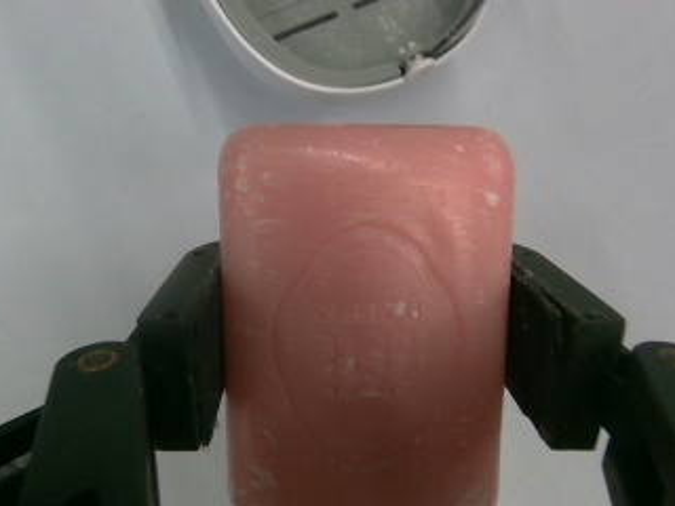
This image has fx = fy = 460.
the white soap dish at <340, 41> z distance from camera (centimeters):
17
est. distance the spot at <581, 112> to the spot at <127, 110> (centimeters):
17
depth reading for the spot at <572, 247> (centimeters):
17
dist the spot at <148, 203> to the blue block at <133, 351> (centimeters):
Not visible.
